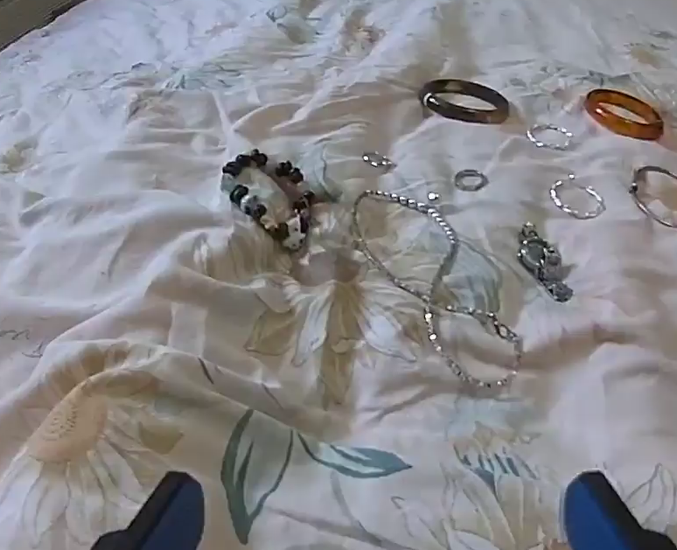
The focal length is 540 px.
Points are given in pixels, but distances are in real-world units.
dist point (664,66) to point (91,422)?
0.691 m
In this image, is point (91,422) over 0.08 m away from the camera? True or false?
true
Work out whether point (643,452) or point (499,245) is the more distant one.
point (499,245)
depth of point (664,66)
0.545 m
